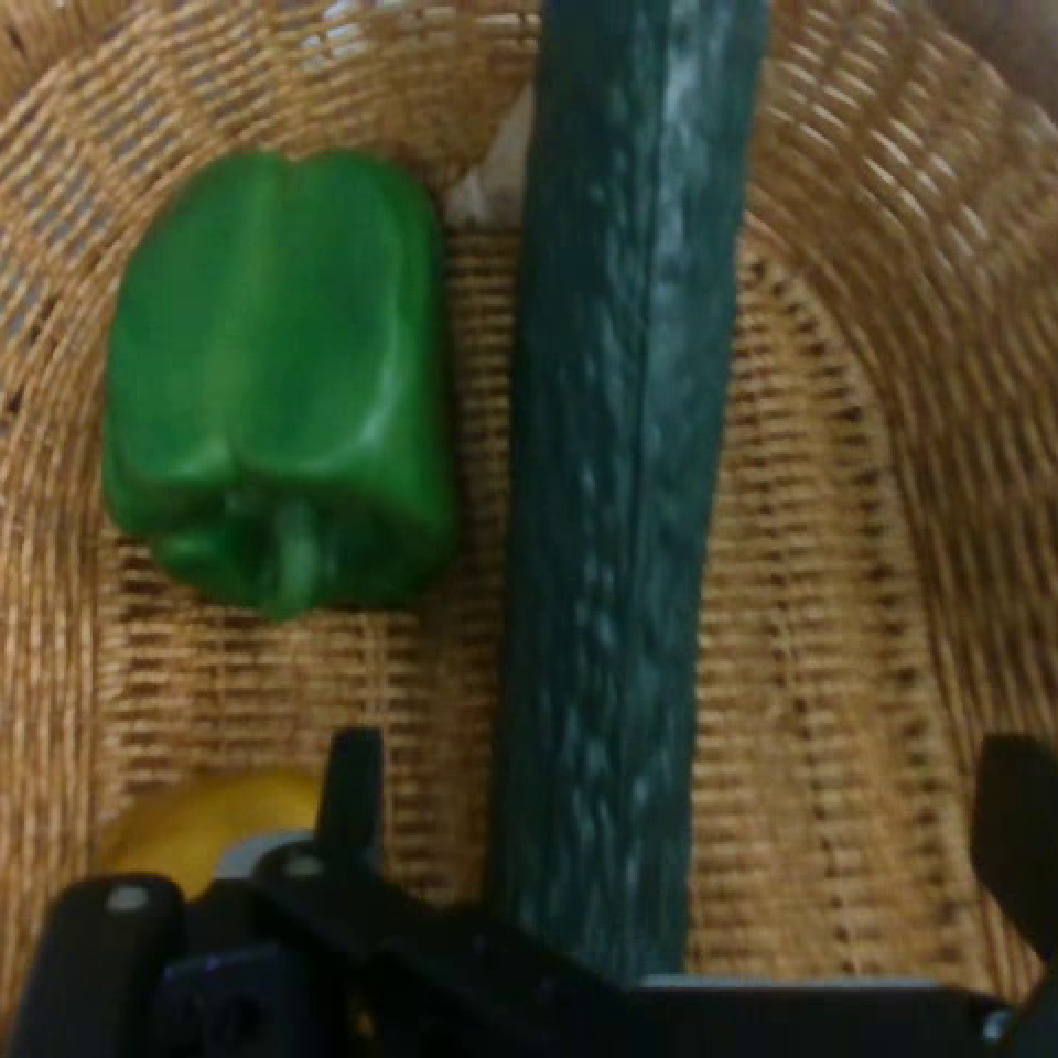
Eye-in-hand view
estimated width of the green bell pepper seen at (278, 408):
6.1 centimetres
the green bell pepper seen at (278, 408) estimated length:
9.0 centimetres
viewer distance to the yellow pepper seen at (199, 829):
22.9 centimetres
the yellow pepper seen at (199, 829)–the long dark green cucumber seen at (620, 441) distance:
9.7 centimetres
